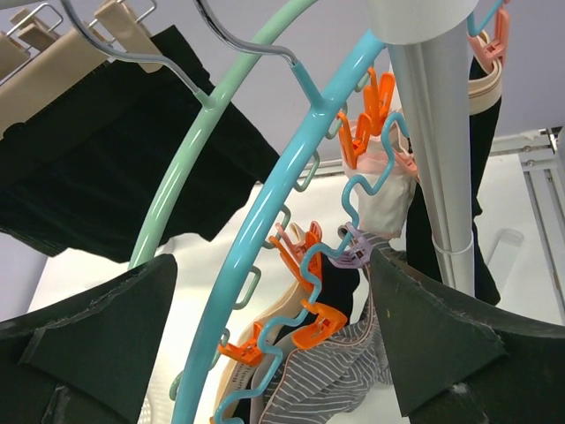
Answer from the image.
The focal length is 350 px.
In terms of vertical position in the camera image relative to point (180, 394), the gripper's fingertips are further up.
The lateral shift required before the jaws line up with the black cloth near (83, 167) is 7.6 inches left.
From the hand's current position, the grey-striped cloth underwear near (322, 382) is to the right.
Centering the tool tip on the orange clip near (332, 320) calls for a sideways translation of 1.6 inches right.
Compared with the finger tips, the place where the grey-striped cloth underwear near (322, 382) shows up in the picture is lower.
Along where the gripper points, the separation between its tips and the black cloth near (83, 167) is 6.9 inches.
